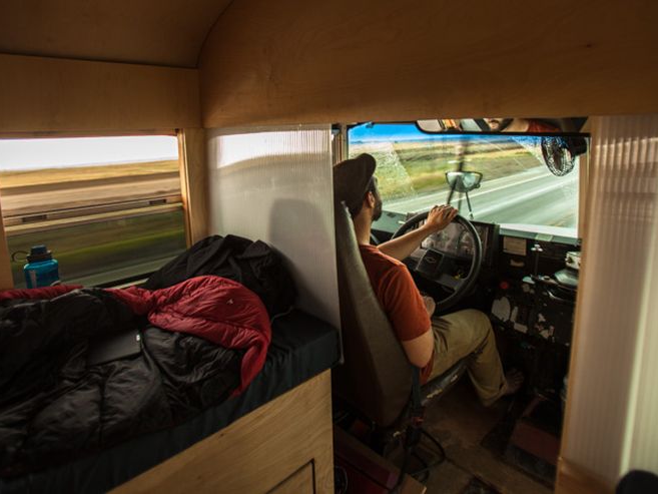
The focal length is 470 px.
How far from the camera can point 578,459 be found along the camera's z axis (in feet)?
3.91

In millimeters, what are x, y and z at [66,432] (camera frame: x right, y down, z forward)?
(-699, 495, 1285)

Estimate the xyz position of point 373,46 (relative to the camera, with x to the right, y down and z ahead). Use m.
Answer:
(0.15, -0.67, 1.57)

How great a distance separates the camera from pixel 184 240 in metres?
2.89

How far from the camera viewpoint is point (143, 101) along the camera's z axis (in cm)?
244

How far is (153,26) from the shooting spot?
88.5 inches

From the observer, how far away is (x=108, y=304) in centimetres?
184

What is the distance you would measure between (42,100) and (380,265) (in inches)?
65.4

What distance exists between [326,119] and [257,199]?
700mm

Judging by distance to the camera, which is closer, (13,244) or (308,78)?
(308,78)

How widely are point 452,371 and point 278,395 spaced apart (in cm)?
98

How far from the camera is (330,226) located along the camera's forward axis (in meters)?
1.92

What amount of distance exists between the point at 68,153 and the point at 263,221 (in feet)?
3.45

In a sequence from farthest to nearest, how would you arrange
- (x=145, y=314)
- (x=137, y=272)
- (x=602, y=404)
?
(x=137, y=272) > (x=145, y=314) > (x=602, y=404)

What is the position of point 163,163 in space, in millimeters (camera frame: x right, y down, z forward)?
(-938, -473, 2714)

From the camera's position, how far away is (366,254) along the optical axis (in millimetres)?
2112

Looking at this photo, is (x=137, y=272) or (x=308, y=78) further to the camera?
(x=137, y=272)

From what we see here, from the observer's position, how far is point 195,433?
1518 millimetres

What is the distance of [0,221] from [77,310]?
748 millimetres

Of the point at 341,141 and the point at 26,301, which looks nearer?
the point at 26,301

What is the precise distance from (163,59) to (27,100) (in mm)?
671

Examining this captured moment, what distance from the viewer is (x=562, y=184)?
2968 millimetres

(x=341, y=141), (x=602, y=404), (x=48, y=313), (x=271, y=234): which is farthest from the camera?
(x=341, y=141)
